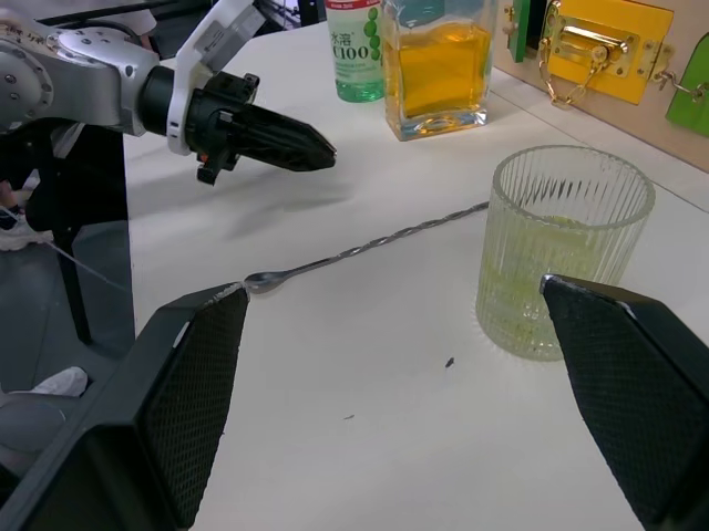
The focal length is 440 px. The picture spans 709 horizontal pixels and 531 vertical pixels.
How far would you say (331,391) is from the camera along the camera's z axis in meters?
0.23

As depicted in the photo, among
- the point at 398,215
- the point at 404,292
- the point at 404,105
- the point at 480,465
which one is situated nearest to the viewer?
the point at 480,465

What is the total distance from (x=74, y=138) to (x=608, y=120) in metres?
0.97

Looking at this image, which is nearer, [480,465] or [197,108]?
[480,465]

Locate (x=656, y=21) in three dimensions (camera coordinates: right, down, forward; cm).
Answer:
(23.2, -18.5, 33.0)

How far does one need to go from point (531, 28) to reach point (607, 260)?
35.6 centimetres

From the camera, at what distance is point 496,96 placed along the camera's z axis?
18.33 inches

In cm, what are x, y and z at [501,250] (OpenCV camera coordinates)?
(6.9, -0.6, 20.4)

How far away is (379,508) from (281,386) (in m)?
0.08

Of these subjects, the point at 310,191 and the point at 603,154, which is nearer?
the point at 603,154

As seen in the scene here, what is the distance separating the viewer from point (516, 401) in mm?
219

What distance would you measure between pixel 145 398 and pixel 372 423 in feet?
0.57

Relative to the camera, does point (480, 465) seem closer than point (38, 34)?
Yes

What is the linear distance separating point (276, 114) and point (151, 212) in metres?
0.14

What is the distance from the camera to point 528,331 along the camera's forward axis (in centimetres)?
22.2

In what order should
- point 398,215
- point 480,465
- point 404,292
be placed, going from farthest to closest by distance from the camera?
point 398,215
point 404,292
point 480,465

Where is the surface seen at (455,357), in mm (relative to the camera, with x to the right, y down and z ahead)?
(56, 52, 241)

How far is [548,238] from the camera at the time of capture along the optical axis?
0.583ft

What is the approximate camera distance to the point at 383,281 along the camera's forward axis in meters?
0.29

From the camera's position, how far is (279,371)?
24.4cm

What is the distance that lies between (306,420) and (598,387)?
0.17 metres

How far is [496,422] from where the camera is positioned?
0.21 meters

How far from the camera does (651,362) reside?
6.7 cm
